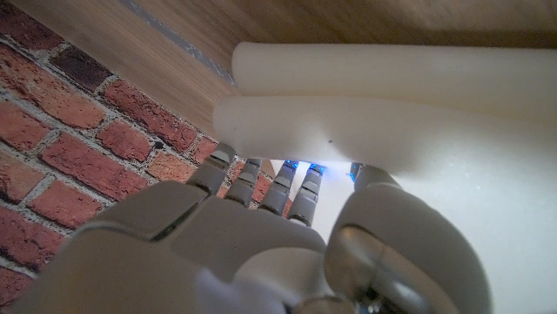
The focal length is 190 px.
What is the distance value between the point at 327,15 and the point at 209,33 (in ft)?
0.339

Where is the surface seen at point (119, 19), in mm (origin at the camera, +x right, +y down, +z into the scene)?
(-171, -140, 204)

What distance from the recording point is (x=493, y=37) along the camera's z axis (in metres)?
0.082

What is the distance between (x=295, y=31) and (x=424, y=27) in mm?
68

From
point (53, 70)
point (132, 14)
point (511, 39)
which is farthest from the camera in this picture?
point (53, 70)

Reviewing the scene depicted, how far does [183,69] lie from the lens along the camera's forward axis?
0.224 metres

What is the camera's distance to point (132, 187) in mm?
407

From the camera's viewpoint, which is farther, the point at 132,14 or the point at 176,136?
the point at 176,136

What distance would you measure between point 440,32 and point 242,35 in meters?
0.121

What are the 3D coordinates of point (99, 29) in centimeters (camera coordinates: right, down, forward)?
(-22.9, -15.6, 24.3)

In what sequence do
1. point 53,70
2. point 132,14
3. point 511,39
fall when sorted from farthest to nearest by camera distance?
1. point 53,70
2. point 132,14
3. point 511,39

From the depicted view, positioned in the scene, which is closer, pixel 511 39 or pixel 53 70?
pixel 511 39

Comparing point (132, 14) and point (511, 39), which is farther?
point (132, 14)

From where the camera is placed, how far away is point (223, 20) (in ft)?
0.464

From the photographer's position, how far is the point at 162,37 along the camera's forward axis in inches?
7.61

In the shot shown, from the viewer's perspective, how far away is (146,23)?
0.187m

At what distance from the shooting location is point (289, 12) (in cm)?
11.4

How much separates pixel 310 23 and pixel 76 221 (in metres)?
0.511

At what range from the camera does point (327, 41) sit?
116 mm

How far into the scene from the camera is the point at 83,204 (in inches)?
14.80

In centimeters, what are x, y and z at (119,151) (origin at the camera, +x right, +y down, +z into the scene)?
(-34.2, -2.4, 40.8)
